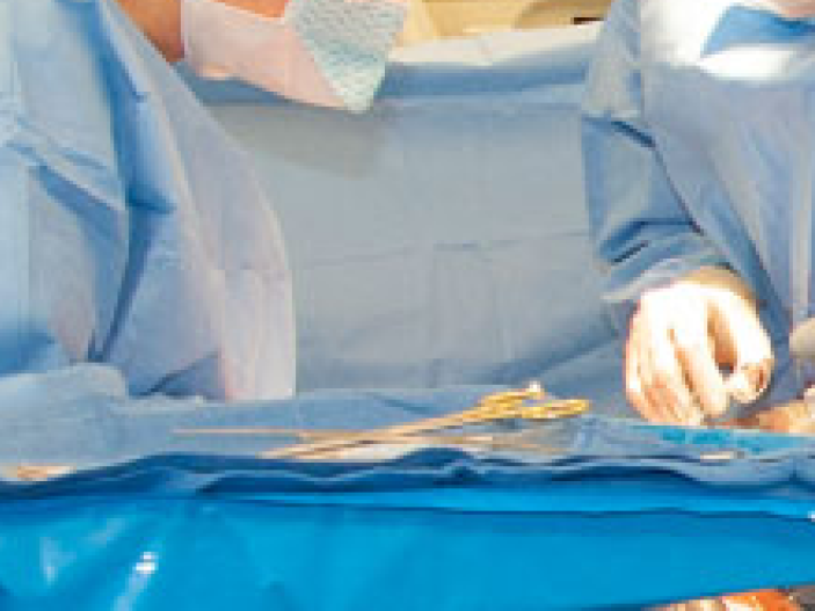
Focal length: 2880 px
the scissors at <424, 427> estimated length:
0.7 feet.
d(the scissors at <424, 427>, the blue surgical mask at <290, 42>):
1.4 feet.
the scissors at <424, 427> camera distance:
4.6 feet.
depth of the blue surgical mask at <290, 42>:
5.9 feet.
